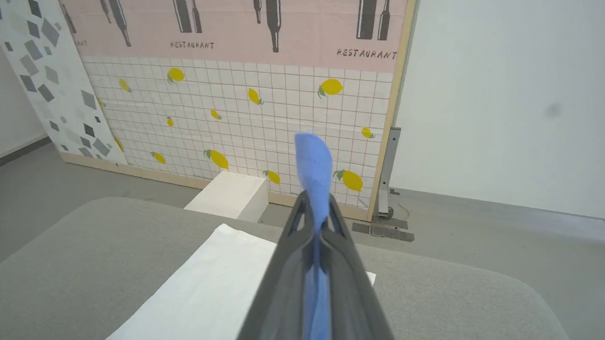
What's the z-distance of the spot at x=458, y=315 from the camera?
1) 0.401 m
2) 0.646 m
1
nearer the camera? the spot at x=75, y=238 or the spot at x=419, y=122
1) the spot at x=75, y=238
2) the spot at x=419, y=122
1
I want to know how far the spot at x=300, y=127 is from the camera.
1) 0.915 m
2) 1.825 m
1
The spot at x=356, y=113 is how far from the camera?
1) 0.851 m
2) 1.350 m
1
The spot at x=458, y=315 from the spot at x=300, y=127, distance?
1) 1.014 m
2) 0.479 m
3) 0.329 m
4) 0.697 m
4
